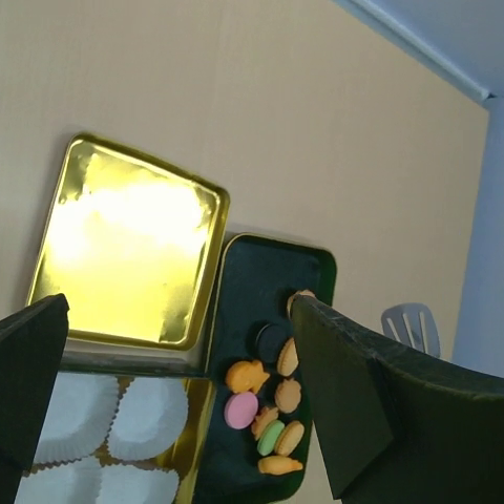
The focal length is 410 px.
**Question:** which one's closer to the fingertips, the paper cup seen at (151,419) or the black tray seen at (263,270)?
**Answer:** paper cup

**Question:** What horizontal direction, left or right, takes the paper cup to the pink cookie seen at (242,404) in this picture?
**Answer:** right

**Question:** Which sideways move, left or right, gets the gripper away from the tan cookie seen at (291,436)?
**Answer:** left

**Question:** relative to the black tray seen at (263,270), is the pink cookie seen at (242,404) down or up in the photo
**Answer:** down

